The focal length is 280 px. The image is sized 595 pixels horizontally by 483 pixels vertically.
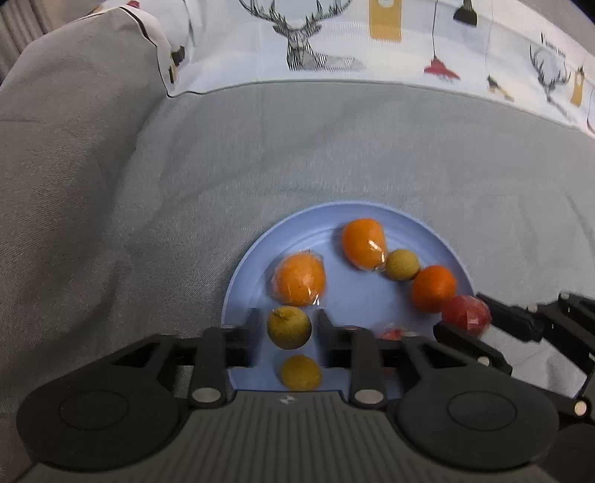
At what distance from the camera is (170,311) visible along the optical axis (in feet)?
0.664

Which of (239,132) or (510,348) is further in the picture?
(239,132)

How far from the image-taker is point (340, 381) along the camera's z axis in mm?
181

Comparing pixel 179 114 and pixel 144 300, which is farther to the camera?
pixel 179 114

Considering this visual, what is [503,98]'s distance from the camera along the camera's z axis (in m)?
0.352

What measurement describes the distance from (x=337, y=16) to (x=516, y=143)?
35.8 centimetres

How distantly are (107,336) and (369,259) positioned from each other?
22.3 centimetres

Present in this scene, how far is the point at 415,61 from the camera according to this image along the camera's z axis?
371mm

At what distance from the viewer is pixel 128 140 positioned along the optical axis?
23.2cm

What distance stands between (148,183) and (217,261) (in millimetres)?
127

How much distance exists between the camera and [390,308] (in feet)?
0.669

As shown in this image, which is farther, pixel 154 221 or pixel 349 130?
pixel 349 130

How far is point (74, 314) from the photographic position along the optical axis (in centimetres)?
15.0

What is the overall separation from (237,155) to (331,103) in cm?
14.7

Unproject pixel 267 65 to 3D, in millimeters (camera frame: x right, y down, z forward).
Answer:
(-35, -286, 365)

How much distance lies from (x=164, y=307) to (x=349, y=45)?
0.471m

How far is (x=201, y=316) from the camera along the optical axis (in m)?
0.201

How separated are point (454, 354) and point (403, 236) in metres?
0.155

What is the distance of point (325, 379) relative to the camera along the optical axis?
18.1cm

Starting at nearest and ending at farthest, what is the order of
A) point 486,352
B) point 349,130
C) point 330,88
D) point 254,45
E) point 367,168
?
point 486,352 → point 367,168 → point 349,130 → point 330,88 → point 254,45

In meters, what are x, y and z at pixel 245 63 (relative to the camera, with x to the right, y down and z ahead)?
(-0.071, -0.296, 0.367)

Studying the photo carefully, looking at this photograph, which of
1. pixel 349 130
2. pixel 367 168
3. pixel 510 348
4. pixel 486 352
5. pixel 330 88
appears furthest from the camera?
pixel 330 88

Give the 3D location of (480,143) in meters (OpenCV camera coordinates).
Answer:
(0.263, -0.144, 0.295)
